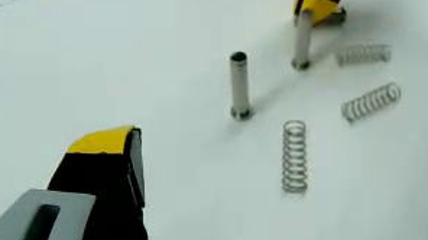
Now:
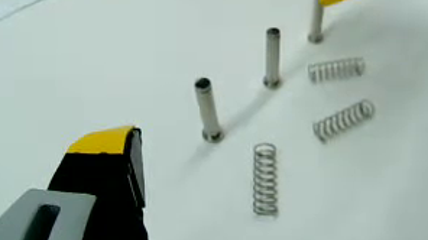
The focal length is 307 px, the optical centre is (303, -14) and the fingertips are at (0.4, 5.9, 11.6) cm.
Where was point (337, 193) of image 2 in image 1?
[364, 172]
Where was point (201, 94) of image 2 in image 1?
[236, 68]
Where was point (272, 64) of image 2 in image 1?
[301, 46]
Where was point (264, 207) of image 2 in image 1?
[292, 184]
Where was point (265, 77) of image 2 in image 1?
[294, 58]
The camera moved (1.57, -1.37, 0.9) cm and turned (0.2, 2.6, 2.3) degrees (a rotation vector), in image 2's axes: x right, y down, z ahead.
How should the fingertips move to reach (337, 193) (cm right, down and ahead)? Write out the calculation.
In image 1: (364, 172)
Lens distortion: too large to triangulate
Depth by eye ≈ 17.7 cm
Right of the camera ≈ 2.4 cm
Down from the camera ≈ 14.3 cm
Offset = (right, down, depth) − fingertips = (2.4, 14.3, 17.7) − (0.4, 5.9, 11.6) = (2.0, 8.4, 6.1) cm
Between the fingers? no
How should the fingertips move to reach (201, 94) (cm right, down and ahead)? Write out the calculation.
In image 1: (236, 68)
Lens distortion: too large to triangulate
Depth by eye ≈ 18.2 cm
Right of the camera ≈ -6.6 cm
Down from the camera ≈ 7.0 cm
Offset = (right, down, depth) − fingertips = (-6.6, 7.0, 18.2) − (0.4, 5.9, 11.6) = (-7.0, 1.1, 6.6) cm
Between the fingers? no
